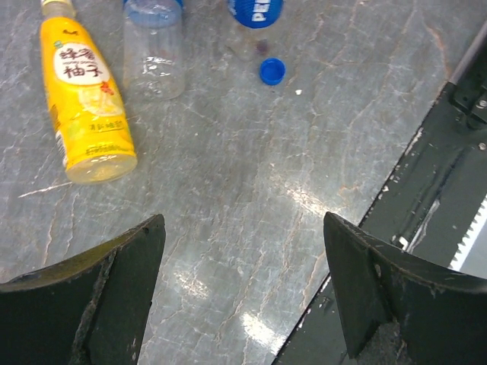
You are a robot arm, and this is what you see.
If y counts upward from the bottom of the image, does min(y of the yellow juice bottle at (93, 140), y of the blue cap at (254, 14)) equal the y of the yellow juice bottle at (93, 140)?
yes

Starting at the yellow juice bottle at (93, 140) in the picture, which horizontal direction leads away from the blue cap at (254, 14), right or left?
left

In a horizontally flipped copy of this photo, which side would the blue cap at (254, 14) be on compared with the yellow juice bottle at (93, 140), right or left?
left

